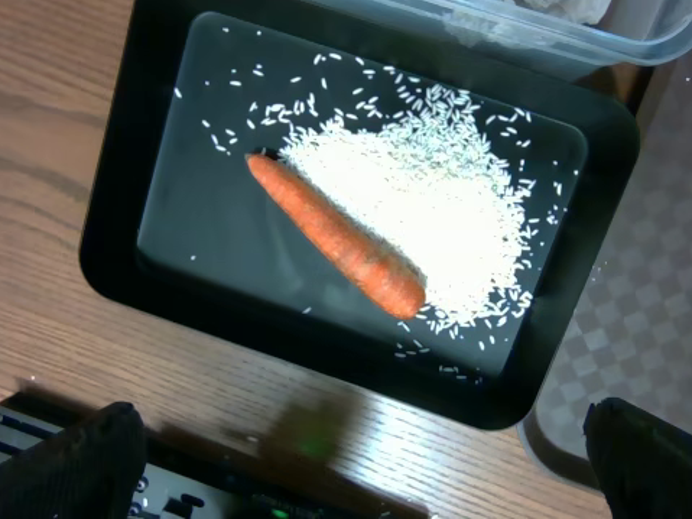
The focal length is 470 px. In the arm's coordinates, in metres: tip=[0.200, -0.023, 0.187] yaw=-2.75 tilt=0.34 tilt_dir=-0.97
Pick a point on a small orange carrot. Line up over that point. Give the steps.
Small orange carrot: at (369, 265)
Where the gripper would land: (382, 281)
Offset right in the picture: about -0.008 m
Offset up in the picture: about 0.009 m
Picture right, in the arm's axes = (cos(yaw), sin(yaw)) = (cos(-2.75), sin(-2.75)) = (-0.924, -0.382)
Picture up, in the arm's axes = (-sin(yaw), cos(yaw)) = (0.382, -0.924)
Move = offset right * picture right + offset up * picture up = -0.008 * (-0.924, -0.382) + 0.009 * (0.382, -0.924) = (0.011, -0.005) m
Goal = tip + move = (0.200, -0.023) + (0.011, -0.005) = (0.211, -0.028) m
Distance to move = sqrt(0.011^2 + (-0.005)^2) = 0.012 m
Lined up to begin with (within 0.02 m)? 0.012 < 0.02, so yes
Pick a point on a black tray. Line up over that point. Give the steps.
Black tray: at (179, 207)
Where the gripper would land: (382, 281)
Offset right in the picture: about -0.130 m
Offset up in the picture: about 0.041 m
Picture right, in the arm's axes = (cos(yaw), sin(yaw)) = (cos(-2.75), sin(-2.75)) = (-0.924, -0.382)
Picture up, in the arm's axes = (-sin(yaw), cos(yaw)) = (0.382, -0.924)
Move = offset right * picture right + offset up * picture up = -0.130 * (-0.924, -0.382) + 0.041 * (0.382, -0.924) = (0.136, 0.012) m
Goal = tip + move = (0.200, -0.023) + (0.136, 0.012) = (0.336, -0.011) m
Distance to move = sqrt(0.136^2 + 0.012^2) = 0.137 m
Lined up to begin with (within 0.02 m)? 0.137 >= 0.02, so no
